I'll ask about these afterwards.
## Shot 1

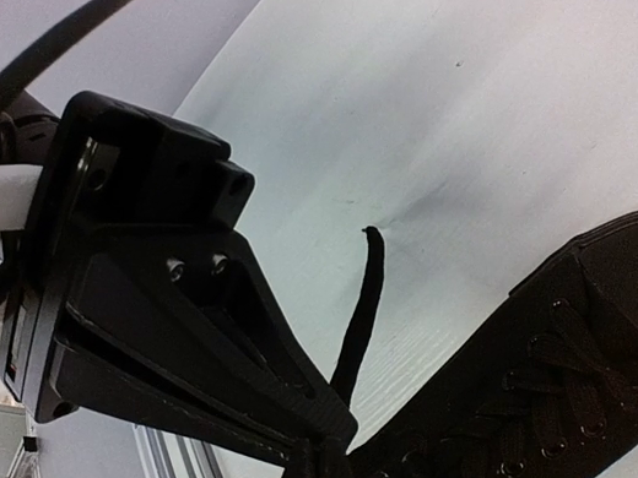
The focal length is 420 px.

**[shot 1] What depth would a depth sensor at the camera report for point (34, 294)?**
9.7 centimeters

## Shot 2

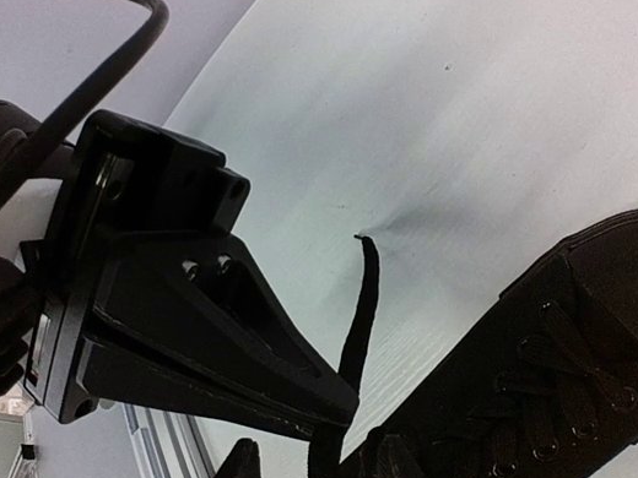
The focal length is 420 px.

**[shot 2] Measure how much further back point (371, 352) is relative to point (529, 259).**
4.5 centimeters

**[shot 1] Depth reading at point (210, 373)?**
9.4 centimeters

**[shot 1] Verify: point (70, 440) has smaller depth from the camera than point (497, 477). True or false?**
False

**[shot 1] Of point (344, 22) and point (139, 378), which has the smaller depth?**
Point (139, 378)

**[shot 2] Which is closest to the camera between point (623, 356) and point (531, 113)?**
Point (623, 356)

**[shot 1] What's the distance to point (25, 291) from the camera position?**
10.0 centimeters

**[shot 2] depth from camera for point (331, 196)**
29.3 centimeters

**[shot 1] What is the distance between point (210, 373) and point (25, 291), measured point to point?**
6.1 centimeters

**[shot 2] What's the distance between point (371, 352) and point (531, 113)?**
16.5 centimeters

